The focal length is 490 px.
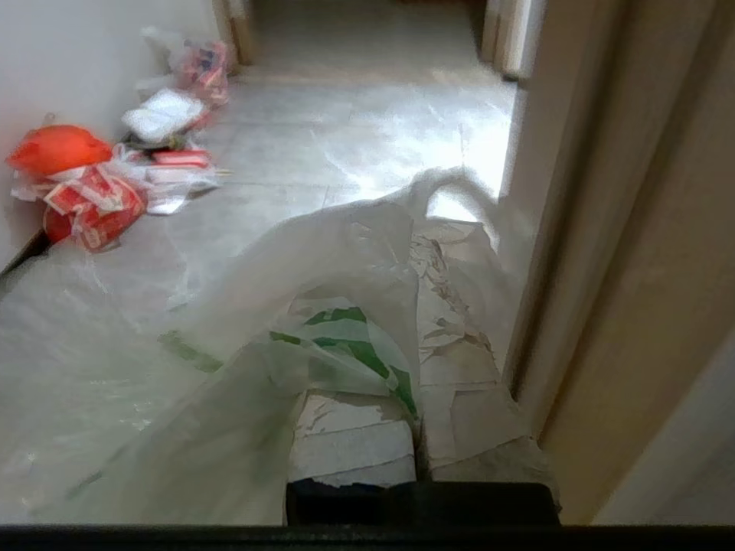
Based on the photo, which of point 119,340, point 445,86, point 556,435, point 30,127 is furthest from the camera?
point 445,86

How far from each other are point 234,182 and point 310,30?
1.476 m

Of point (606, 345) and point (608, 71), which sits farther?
point (606, 345)

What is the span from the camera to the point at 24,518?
0.807 meters

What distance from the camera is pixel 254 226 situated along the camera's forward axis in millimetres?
1385

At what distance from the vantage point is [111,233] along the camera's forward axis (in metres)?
1.339

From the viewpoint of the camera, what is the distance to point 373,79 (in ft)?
6.917

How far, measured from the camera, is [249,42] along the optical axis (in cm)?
221.7

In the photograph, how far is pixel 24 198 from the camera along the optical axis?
1192mm

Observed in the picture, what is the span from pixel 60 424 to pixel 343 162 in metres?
1.081

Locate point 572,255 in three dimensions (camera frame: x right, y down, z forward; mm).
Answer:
(130, -12, 321)

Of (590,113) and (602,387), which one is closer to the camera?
(590,113)

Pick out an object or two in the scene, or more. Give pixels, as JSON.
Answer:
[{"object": "trash bag", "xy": [285, 321]}]

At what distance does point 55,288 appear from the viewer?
1.228m

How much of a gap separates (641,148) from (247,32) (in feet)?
7.530

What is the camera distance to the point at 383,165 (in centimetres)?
159.5

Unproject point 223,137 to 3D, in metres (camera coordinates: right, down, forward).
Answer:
(-0.526, -0.501, 1.777)

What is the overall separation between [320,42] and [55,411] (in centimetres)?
212.8
